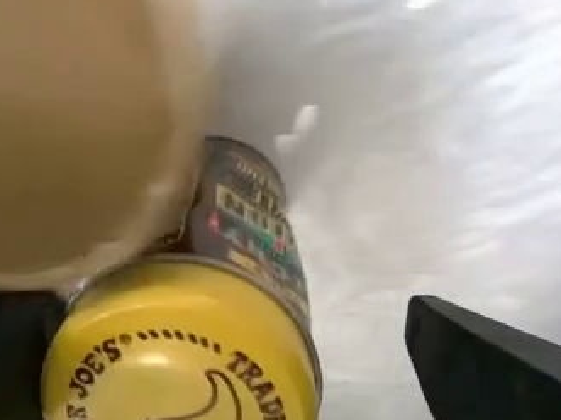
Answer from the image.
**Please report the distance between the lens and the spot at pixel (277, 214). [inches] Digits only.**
5.2

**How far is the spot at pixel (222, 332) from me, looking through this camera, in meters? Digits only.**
0.078

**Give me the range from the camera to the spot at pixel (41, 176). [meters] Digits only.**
0.073

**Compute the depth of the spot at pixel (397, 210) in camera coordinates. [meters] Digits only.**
0.201

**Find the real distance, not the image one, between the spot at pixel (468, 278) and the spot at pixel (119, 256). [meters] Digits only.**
0.162

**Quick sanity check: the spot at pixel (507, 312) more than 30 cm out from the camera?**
no

